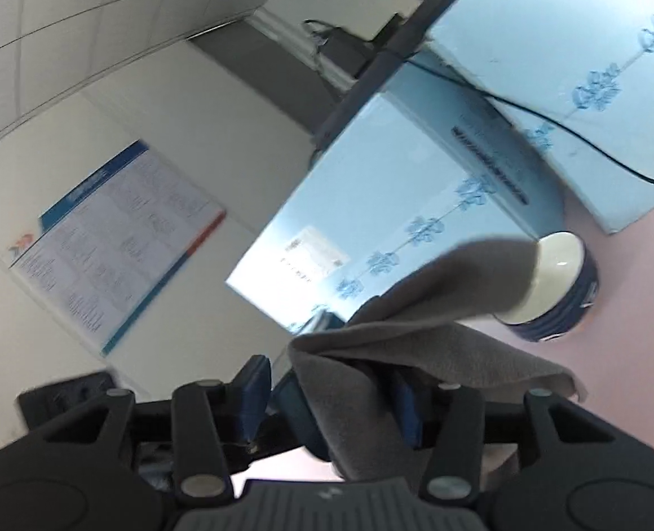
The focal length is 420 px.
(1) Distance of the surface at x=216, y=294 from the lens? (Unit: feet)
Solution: 7.1
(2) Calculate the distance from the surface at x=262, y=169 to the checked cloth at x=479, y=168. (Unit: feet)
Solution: Not visible
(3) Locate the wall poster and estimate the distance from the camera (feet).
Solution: x=114, y=245, 6.5 ft
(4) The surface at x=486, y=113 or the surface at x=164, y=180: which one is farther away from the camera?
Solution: surface at x=164, y=180
